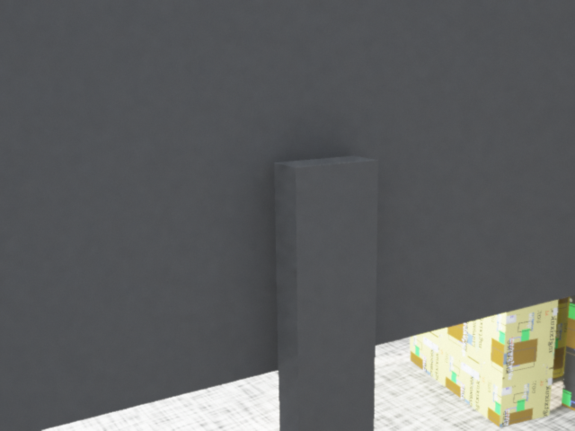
farther from camera (the spot at column 474, row 45 vs the spot at column 570, row 312)	The spot at column 570, row 312
the spot at column 508, row 380 depth	24.1 in
larger camera distance the spot at column 555, row 309 or the spot at column 390, row 154	The spot at column 555, row 309
